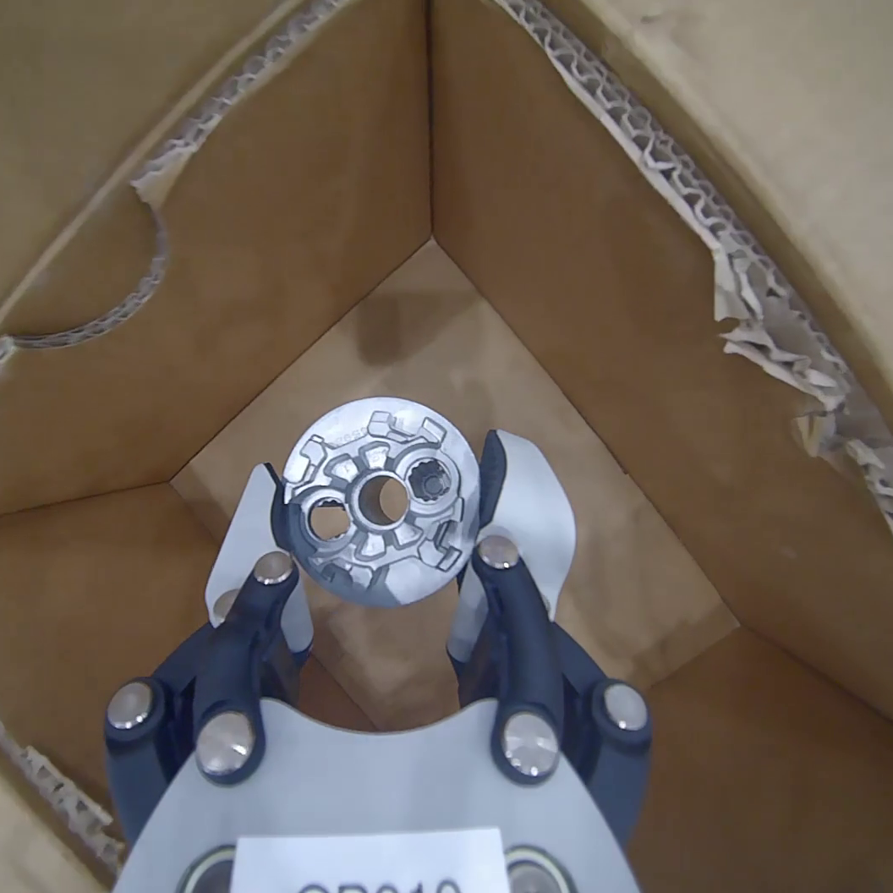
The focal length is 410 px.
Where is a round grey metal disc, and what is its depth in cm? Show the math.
Pixel: (388, 556)
Opposite edges: (381, 397), (381, 605)
Apparent size = 605 - 397 = 208 px
Actual size: about 5.8 cm
Distance = focal length * actual size / apparent size = 410 * 5.8 / 208 = 11.4 cm
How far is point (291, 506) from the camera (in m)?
0.117
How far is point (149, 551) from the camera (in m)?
0.216
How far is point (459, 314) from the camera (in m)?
0.239
